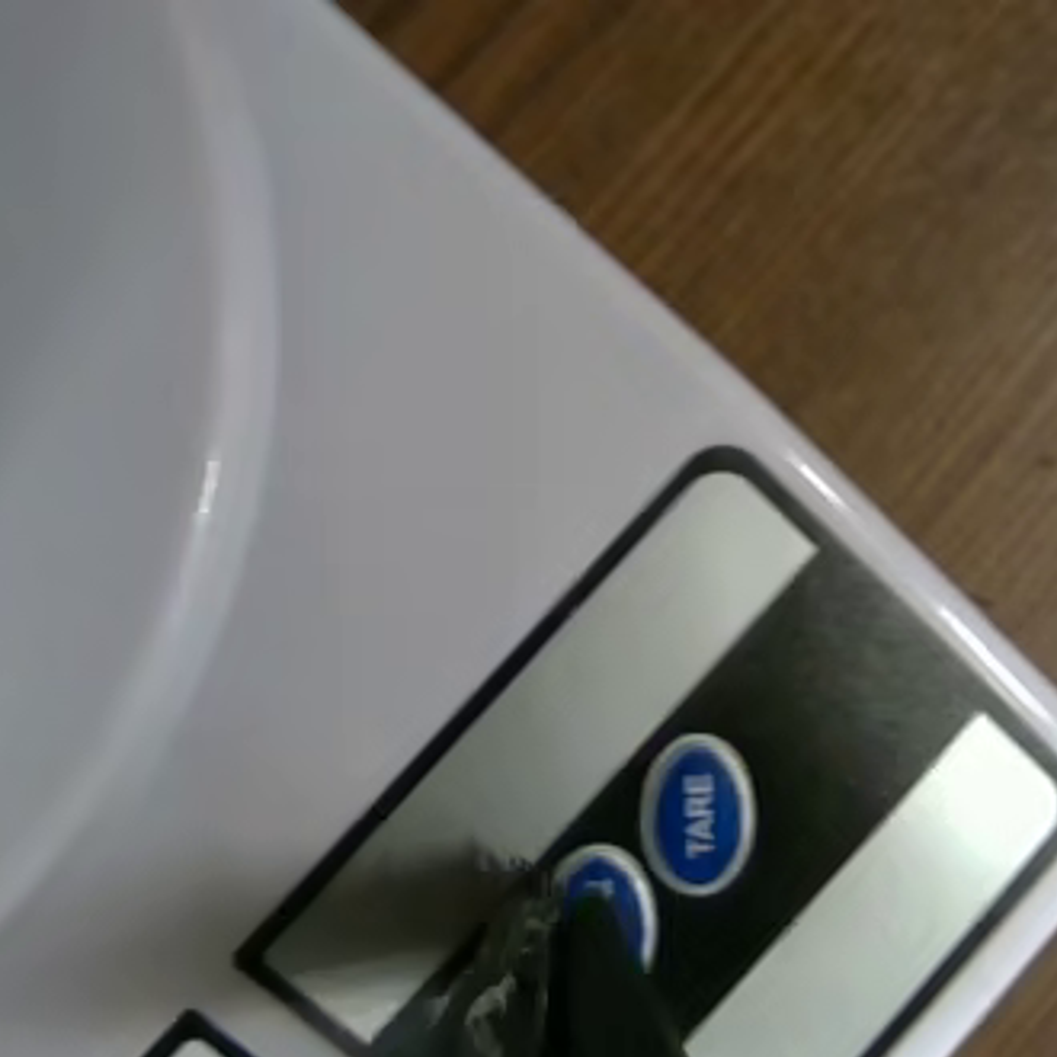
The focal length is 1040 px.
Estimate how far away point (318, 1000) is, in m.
0.099
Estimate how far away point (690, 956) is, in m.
0.103
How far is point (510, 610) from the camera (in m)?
0.101
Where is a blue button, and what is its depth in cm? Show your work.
Position in the image: (693, 795)
Opposite edges: (698, 735), (698, 895)
Span in the image = 895 - 735 = 160 px
True span: about 1.6 cm
Distance from the camera = focal length * true span / span in the image = 1040 * 1.6 / 160 = 10.4 cm
